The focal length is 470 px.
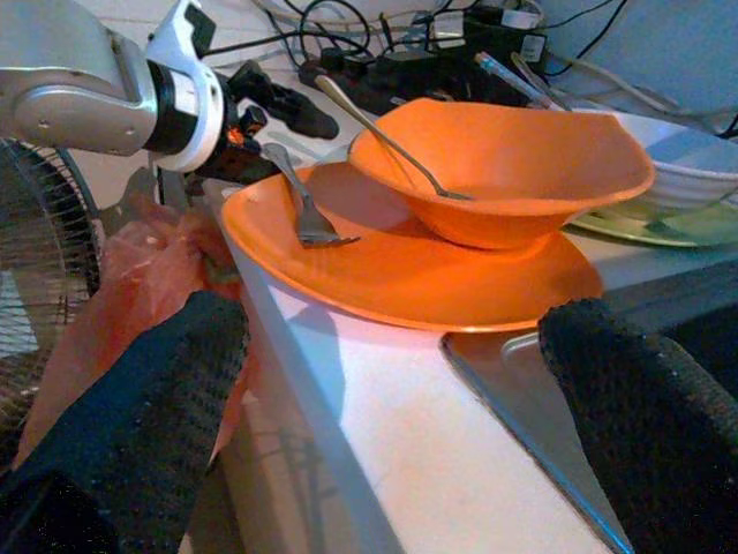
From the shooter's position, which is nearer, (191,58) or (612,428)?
(612,428)

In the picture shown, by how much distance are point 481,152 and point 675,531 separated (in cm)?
32.4

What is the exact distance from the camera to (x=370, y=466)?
0.173 metres

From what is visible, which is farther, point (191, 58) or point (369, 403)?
point (191, 58)

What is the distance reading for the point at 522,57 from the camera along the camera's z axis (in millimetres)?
660

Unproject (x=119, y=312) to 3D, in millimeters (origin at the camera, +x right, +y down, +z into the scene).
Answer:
(-208, 35, 385)

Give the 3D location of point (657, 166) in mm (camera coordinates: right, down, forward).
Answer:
(194, -69, 308)

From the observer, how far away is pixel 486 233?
26.6 centimetres

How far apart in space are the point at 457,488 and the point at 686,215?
311 millimetres

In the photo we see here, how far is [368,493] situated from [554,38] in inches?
28.42

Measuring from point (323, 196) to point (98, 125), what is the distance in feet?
0.487

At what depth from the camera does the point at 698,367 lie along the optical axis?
2.68 inches

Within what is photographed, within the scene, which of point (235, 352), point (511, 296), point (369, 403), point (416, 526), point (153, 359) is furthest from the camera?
point (511, 296)

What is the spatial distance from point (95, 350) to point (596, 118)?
43.2 centimetres

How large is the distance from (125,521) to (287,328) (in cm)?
17.8

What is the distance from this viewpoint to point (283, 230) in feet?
0.940

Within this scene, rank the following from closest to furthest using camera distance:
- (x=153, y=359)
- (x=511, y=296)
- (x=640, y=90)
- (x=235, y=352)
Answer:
(x=153, y=359) → (x=235, y=352) → (x=511, y=296) → (x=640, y=90)

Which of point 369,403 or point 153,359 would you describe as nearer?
point 153,359

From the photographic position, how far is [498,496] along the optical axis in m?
0.168

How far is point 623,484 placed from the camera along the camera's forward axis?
73 millimetres

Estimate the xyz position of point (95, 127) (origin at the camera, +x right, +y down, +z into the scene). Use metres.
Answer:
(-0.134, -0.070, 0.227)

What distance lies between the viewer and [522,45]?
0.653 metres

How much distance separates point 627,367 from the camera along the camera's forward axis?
0.239 ft
